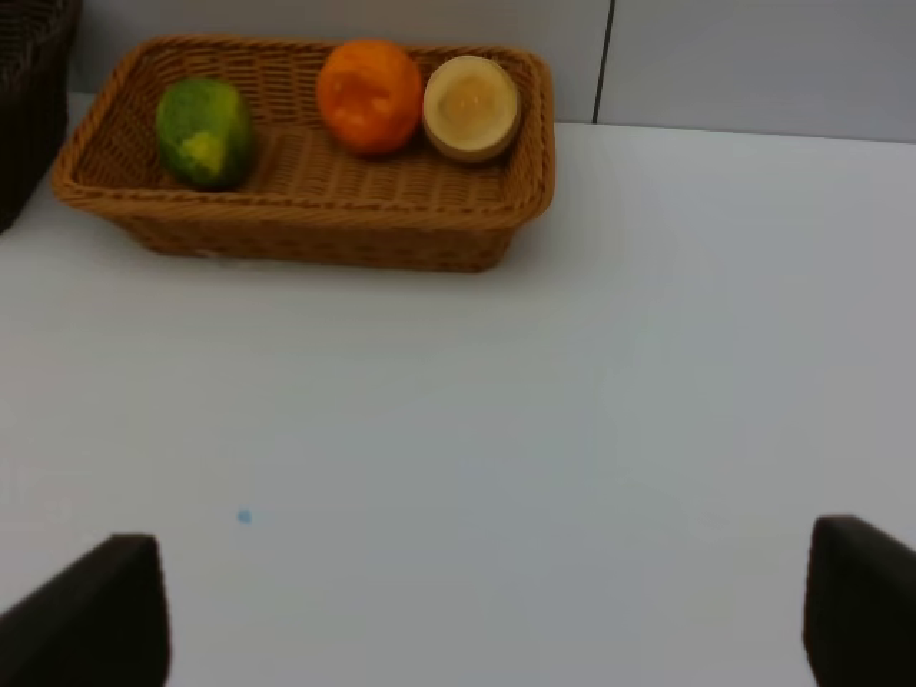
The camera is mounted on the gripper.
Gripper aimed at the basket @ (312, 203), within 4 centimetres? No.
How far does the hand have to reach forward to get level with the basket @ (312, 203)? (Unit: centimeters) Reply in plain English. 38.7 centimetres or so.
